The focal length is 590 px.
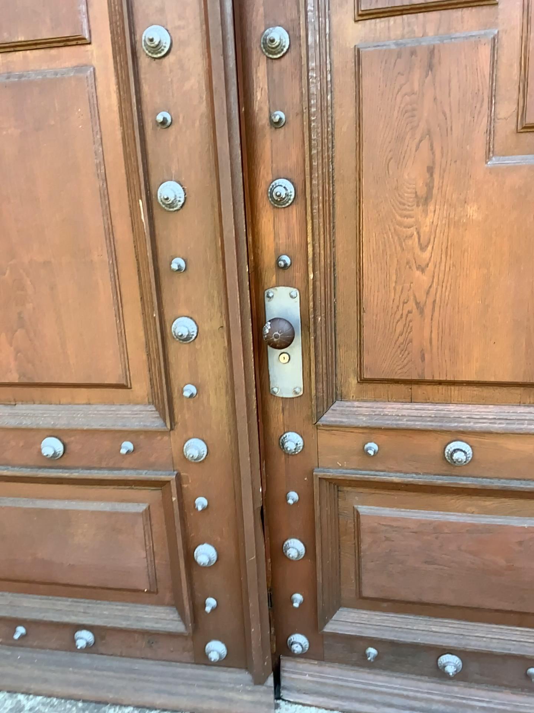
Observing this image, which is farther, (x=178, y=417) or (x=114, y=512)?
(x=114, y=512)

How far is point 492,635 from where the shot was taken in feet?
4.89

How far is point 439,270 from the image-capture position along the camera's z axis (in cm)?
130

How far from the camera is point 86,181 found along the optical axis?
1346mm

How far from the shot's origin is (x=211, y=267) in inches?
52.2

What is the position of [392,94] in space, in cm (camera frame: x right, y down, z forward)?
(26, -53, 123)

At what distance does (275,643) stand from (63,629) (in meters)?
0.61

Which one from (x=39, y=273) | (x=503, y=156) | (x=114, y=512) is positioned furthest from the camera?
(x=114, y=512)

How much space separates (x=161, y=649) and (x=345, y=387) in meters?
0.91

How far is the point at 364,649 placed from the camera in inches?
62.7

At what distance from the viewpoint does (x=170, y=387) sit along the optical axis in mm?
1445

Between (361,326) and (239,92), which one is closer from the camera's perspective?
(239,92)

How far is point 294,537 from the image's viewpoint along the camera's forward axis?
1555 mm

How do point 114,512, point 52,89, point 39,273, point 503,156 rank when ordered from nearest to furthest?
point 503,156 → point 52,89 → point 39,273 → point 114,512

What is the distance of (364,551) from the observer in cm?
152

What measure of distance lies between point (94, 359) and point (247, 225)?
504 millimetres

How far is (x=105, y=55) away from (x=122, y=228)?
14.2 inches

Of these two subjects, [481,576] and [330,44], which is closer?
[330,44]

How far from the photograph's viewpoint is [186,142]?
128 centimetres

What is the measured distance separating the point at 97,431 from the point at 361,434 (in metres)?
0.66

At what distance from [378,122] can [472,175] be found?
0.23 m

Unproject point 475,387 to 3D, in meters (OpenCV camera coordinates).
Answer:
(0.48, 0.09, 1.35)

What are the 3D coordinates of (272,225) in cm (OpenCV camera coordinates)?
(2, -28, 136)
